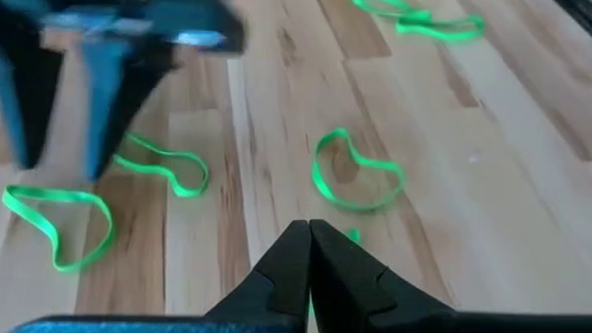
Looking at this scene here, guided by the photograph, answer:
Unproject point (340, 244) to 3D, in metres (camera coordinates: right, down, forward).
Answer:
(0.010, 0.018, 0.087)

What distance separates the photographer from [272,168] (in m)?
0.239

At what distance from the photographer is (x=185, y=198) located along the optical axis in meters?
0.222

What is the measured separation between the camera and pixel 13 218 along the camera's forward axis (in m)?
0.207

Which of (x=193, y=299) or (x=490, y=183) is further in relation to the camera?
(x=490, y=183)

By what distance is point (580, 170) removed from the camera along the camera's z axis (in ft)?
0.830

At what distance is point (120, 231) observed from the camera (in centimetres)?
20.7

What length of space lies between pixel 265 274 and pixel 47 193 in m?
0.202

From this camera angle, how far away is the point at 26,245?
198mm

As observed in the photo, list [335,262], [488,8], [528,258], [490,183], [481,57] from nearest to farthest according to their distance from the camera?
[335,262] → [528,258] → [490,183] → [481,57] → [488,8]

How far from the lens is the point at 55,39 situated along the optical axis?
0.999ft

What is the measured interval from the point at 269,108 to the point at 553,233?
18.8cm

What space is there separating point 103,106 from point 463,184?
0.689ft

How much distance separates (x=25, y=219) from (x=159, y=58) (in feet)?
0.386

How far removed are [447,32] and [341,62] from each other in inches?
4.08

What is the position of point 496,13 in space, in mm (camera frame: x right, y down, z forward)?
(181, -139, 359)

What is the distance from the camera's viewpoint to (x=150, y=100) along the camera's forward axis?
0.883ft

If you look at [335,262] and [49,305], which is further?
[49,305]

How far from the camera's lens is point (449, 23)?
0.346 metres

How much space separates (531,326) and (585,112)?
31.6 cm

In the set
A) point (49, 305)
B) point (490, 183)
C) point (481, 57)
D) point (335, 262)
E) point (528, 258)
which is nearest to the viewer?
point (335, 262)

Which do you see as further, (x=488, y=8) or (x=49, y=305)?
(x=488, y=8)

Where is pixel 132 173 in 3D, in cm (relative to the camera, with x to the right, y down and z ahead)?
(-10.0, 0.4, 23.1)
